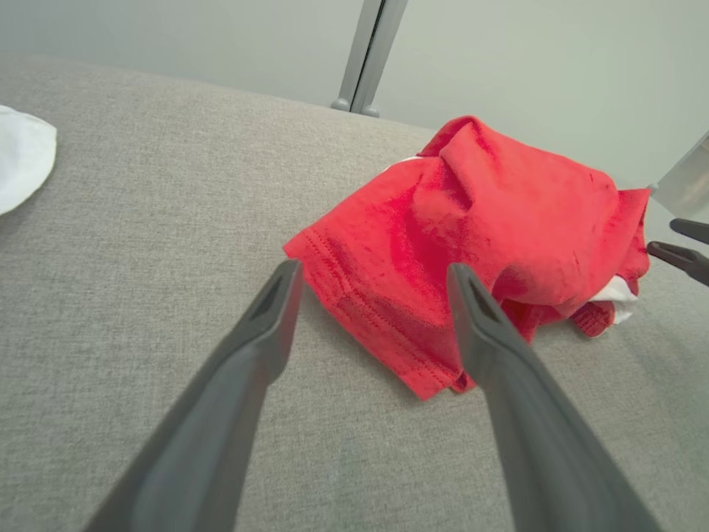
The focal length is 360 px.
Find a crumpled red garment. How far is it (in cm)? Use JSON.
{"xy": [482, 222], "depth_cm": 16.6}
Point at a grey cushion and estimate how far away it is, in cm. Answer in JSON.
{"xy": [150, 184], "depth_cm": 21.8}
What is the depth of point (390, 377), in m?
0.18
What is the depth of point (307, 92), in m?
0.71
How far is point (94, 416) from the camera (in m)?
0.13
